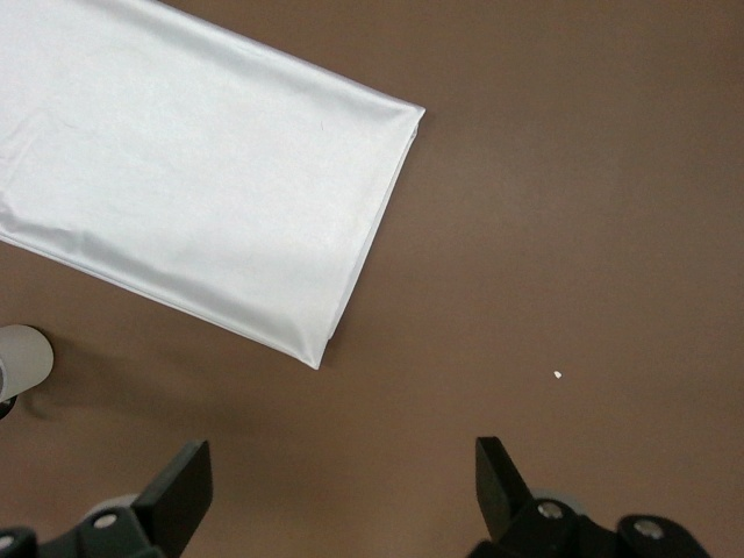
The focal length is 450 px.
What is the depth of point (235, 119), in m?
0.56
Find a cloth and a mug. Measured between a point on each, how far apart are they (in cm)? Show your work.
Cloth: at (198, 176), depth ≈ 56.9 cm
Mug: at (23, 359), depth ≈ 54.7 cm
Difference across the image ≈ 31.0 cm
Depth difference = 56.9 - 54.7 = 2.2 cm
Straight-line distance = sqrt(difference across the image^2 + depth difference^2) = sqrt(31.0^2 + 2.2^2) = 31.1 cm
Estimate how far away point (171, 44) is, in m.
0.55
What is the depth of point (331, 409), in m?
0.61
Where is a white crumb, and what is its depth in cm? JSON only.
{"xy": [558, 374], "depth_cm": 59.2}
